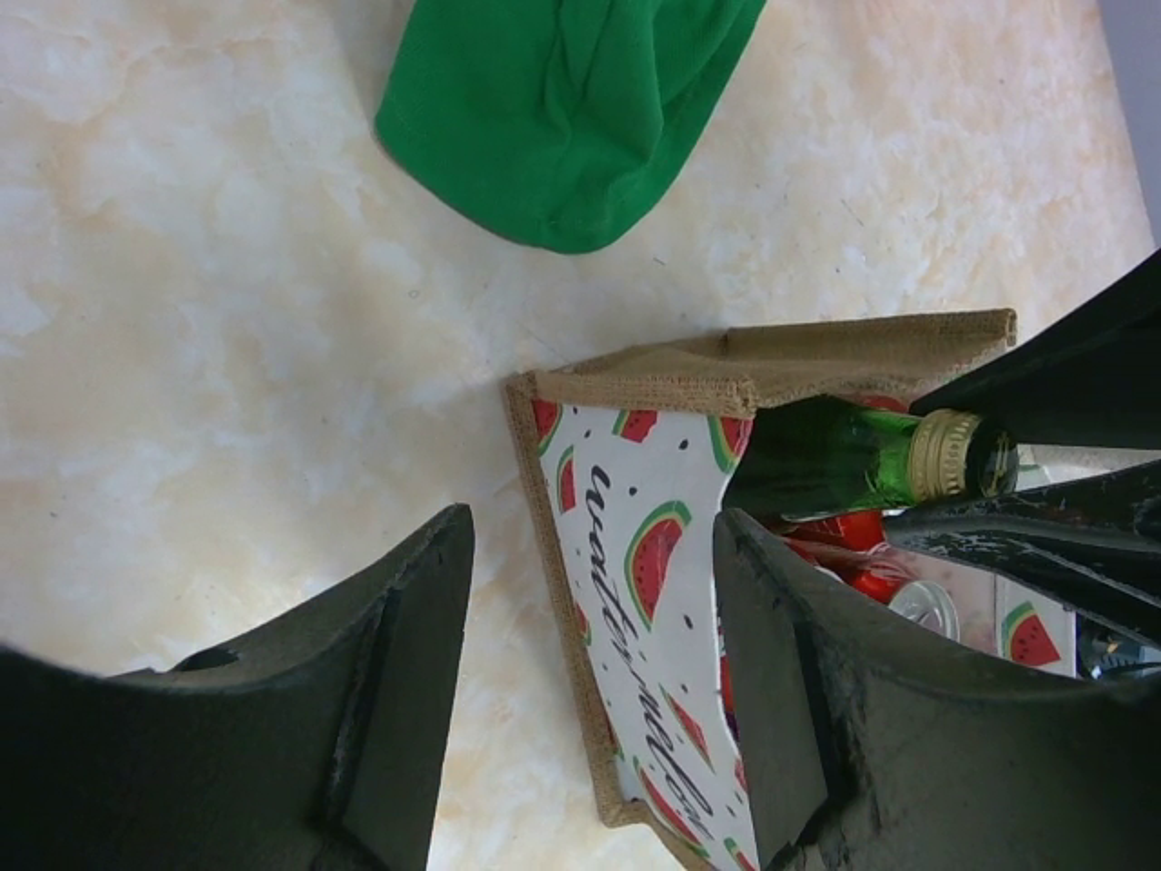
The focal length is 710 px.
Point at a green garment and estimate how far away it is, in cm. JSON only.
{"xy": [550, 117], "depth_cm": 30.0}
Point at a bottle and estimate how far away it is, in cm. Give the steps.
Location: (824, 454)
Endpoints: (860, 405), (874, 509)
Size in pixels = √((874 - 860)² + (509 - 405)²) = 105 px
True size ≈ 3.0 cm
Distance from the camera = focal length · true size / size in pixels = 710 · 3.0 / 105 = 20.3 cm
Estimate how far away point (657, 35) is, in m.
0.311
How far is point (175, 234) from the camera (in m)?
0.250
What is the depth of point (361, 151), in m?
0.283
